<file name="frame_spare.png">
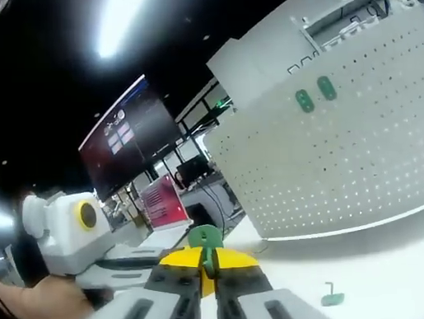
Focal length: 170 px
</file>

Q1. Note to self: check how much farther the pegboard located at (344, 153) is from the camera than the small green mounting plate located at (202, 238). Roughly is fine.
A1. Roughly 0.13 m

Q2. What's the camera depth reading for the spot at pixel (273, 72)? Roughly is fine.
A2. Roughly 2.41 m

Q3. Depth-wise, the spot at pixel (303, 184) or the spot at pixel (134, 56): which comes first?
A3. The spot at pixel (303, 184)

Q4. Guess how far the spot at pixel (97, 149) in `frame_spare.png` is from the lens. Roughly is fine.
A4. Roughly 0.76 m

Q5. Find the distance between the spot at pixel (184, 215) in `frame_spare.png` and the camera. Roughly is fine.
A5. Roughly 0.73 m

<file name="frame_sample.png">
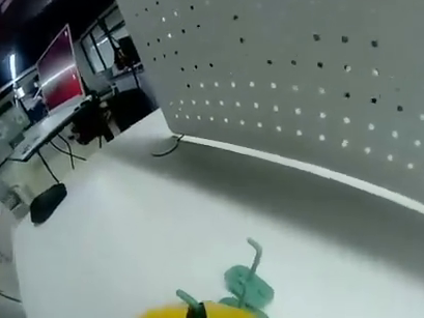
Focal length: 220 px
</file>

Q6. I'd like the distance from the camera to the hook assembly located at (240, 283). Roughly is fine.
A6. Roughly 0.15 m

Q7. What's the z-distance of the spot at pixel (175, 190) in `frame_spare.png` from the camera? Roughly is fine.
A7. Roughly 0.74 m

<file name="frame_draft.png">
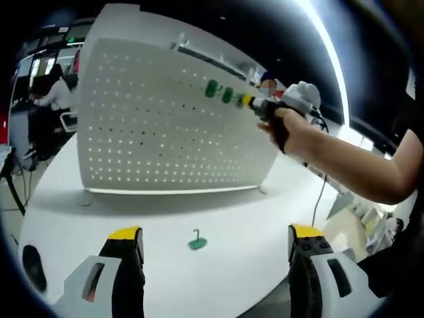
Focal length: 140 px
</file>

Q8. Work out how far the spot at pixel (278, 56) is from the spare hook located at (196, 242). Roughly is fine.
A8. Roughly 3.68 m

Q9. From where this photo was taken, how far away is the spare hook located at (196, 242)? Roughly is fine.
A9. Roughly 0.29 m

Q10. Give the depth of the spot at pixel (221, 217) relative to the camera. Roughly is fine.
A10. Roughly 0.40 m

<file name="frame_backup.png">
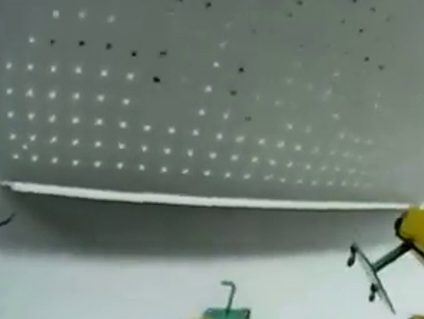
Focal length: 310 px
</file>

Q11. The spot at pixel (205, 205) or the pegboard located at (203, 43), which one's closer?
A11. The pegboard located at (203, 43)

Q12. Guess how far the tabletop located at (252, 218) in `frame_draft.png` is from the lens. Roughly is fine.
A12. Roughly 0.43 m

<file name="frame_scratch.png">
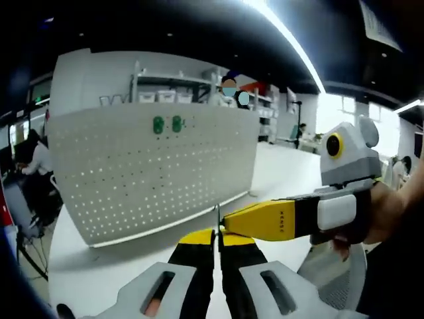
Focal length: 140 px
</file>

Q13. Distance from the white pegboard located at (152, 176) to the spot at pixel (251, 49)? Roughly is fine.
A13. Roughly 3.49 m

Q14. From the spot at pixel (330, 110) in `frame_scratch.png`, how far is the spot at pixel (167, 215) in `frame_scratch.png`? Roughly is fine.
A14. Roughly 5.63 m

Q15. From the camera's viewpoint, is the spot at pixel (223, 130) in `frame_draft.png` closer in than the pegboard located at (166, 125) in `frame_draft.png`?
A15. No

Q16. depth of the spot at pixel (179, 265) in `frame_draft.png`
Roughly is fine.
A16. Roughly 0.22 m

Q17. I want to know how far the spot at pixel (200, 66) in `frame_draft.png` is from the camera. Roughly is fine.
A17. Roughly 0.26 m

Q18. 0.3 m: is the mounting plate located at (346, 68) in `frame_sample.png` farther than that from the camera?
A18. No

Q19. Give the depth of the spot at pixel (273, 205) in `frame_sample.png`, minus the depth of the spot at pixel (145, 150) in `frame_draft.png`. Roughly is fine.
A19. -0.08 m

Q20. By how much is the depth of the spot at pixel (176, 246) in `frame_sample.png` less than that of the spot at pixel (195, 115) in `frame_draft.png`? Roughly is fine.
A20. 0.12 m

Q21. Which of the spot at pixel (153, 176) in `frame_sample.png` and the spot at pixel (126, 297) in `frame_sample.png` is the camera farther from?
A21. The spot at pixel (153, 176) in `frame_sample.png`

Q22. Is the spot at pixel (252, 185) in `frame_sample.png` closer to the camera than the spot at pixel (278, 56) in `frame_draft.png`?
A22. Yes

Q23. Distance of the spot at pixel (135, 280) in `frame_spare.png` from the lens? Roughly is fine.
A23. Roughly 0.09 m

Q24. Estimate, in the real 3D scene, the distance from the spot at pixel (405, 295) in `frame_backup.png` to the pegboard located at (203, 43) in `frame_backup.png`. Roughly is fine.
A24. Roughly 0.40 m

